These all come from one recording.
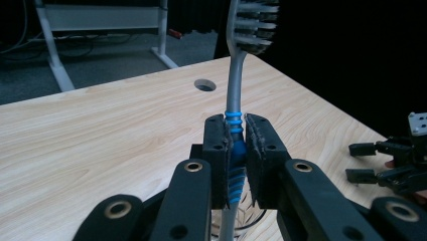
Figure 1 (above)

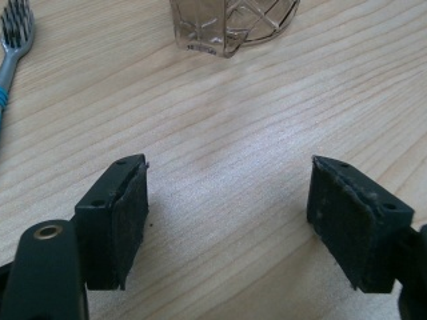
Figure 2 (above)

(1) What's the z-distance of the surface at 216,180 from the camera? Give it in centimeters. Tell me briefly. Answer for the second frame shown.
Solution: 11.3 cm, roughly.
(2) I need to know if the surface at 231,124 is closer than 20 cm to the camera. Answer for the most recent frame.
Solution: Yes
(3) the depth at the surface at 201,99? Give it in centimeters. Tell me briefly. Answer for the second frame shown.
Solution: About 13.3 cm.
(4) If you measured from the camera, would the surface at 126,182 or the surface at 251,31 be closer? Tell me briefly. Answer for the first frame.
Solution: That would be the surface at 251,31.
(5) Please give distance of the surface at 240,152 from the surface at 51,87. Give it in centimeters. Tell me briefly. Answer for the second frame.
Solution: It's about 9.4 cm.
